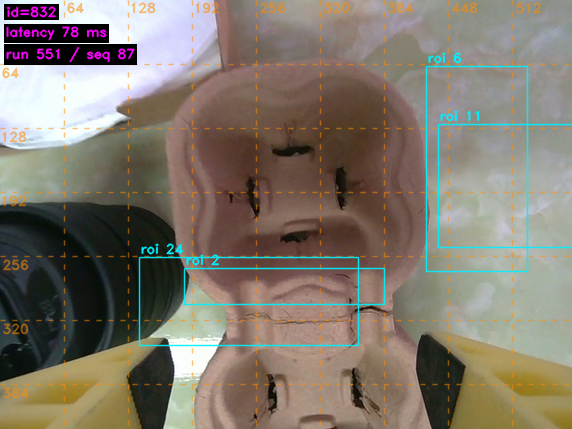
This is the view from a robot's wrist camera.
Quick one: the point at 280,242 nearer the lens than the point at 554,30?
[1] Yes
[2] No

1

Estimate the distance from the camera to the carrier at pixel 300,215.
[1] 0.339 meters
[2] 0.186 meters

2

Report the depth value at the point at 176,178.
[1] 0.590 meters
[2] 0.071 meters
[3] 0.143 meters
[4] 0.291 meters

3

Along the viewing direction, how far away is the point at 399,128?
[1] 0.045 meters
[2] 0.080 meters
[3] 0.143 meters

3

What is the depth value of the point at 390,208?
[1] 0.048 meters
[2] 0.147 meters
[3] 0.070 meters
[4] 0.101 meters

2

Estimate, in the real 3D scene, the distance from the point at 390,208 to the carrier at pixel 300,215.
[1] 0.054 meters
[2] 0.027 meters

1

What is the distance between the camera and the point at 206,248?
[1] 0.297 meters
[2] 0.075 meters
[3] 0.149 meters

3

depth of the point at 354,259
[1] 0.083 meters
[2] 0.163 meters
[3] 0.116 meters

2

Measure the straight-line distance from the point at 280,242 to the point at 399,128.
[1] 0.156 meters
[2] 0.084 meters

2

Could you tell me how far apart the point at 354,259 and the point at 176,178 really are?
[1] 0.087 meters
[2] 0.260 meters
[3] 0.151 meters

1

